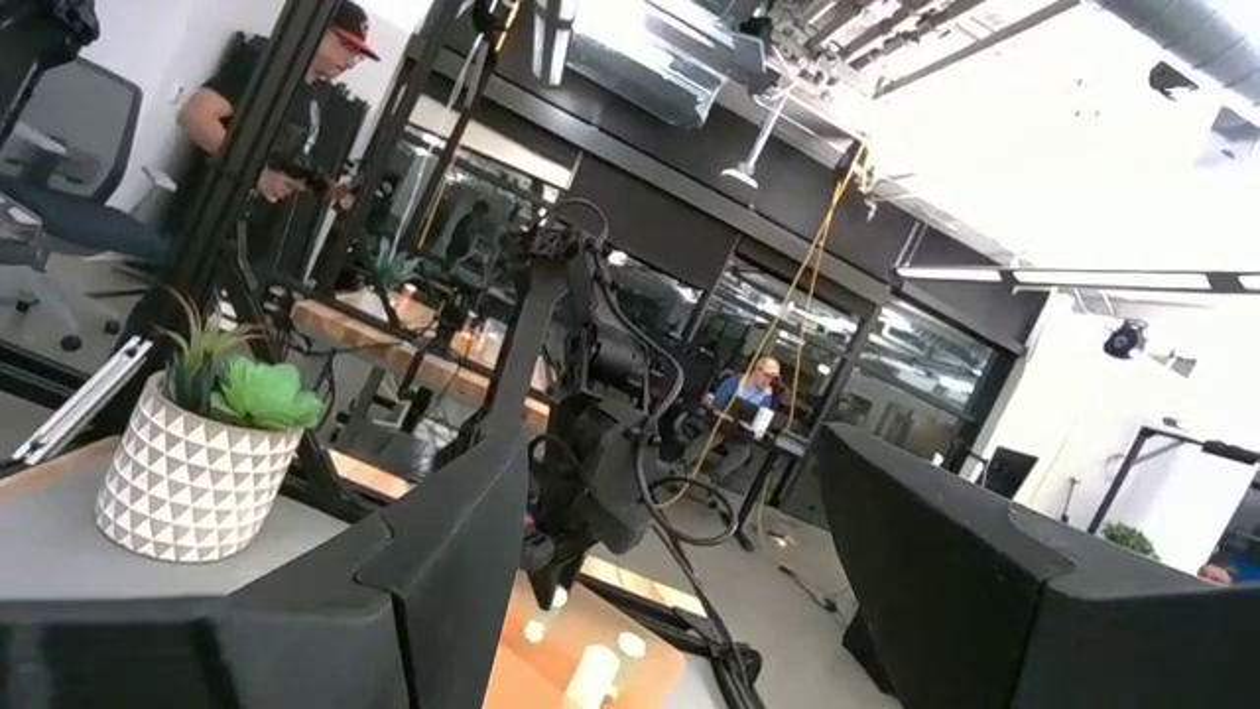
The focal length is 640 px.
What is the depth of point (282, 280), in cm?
175.9
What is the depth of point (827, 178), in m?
4.819
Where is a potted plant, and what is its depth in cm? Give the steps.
Location: (225, 412)
Opposite edges: (165, 560), (249, 359)
Size in the image = sqrt((249 - 165)**2 + (560 - 359)**2) = 218 px
Real size ~ 17.4 cm
Distance from the camera = focal length * real size / size in the image = 640 * 17.4 / 218 = 51.1 cm
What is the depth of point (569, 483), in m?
0.586
